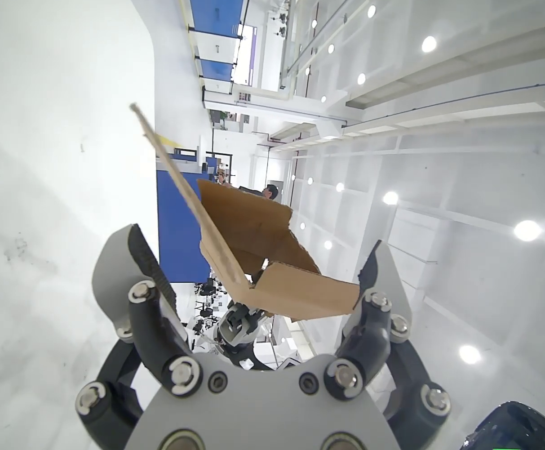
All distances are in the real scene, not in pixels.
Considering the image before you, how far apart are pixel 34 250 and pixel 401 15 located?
6.699 metres

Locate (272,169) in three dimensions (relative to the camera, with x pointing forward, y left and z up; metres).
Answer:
(8.469, 0.001, 2.163)

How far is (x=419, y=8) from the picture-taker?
3.856 m

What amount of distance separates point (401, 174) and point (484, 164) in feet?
5.594

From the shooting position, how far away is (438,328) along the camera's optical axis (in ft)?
13.870

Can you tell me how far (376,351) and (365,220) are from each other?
6569 mm

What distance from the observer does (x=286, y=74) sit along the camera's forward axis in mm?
6496

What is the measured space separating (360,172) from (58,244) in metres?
7.156

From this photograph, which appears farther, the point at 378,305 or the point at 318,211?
the point at 318,211

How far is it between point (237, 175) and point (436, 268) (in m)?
6.465

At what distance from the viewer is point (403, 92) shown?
5.128 meters

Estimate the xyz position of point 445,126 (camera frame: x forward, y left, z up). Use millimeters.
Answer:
(4619, -3705, 2122)

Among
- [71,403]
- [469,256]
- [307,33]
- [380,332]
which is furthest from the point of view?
[307,33]

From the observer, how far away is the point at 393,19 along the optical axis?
449.4 centimetres

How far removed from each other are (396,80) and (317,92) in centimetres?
280.5

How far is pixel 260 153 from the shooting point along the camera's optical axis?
8131mm

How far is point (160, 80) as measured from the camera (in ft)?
8.152

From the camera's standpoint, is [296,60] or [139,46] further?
[296,60]

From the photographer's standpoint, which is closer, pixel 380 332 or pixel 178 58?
pixel 380 332

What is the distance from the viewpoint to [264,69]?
244.81 inches

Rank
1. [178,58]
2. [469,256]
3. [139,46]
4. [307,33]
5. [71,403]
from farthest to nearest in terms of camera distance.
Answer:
1. [307,33]
2. [469,256]
3. [178,58]
4. [139,46]
5. [71,403]

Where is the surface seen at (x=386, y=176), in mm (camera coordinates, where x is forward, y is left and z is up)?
(5950, -3078, 1302)

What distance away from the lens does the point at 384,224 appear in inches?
237.85
